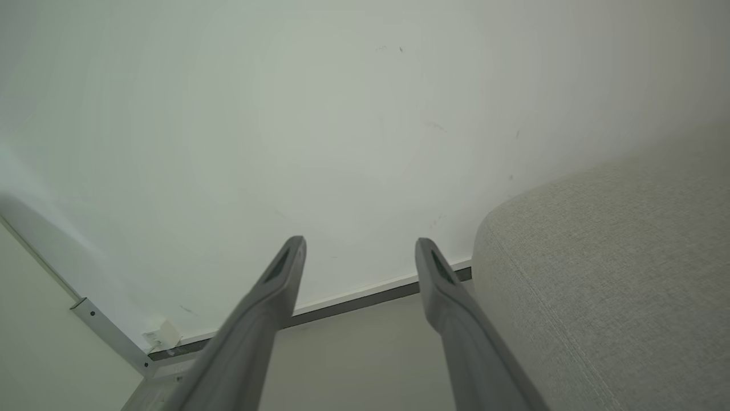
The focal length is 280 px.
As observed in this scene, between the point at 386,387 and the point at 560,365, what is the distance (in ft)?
1.515

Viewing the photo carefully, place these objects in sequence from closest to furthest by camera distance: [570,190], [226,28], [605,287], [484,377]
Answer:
[484,377]
[605,287]
[570,190]
[226,28]

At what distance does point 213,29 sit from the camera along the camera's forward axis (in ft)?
1.779

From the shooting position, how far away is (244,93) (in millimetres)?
596

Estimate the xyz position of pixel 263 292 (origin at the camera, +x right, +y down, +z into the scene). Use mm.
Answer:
(-29, 19, 82)

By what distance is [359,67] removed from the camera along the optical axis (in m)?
0.558

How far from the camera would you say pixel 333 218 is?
72.3cm

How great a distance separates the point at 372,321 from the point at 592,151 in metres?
0.686

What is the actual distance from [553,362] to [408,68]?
1.790ft

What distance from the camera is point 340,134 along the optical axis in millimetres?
623

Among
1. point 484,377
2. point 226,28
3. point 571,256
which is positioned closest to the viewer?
point 484,377

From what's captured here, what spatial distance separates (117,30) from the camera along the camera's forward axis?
549 millimetres

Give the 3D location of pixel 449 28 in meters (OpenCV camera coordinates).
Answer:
(0.164, -0.378, 0.516)

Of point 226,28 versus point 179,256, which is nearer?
point 226,28

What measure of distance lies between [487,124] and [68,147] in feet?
3.348

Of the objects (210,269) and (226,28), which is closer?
(226,28)

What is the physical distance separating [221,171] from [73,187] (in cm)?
44.3

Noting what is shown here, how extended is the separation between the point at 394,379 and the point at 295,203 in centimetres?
48.0

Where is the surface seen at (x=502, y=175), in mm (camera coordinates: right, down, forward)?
(324, -122, 643)

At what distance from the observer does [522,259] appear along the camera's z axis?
1.071ft

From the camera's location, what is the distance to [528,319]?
28.5 cm

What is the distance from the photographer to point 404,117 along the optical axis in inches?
23.50
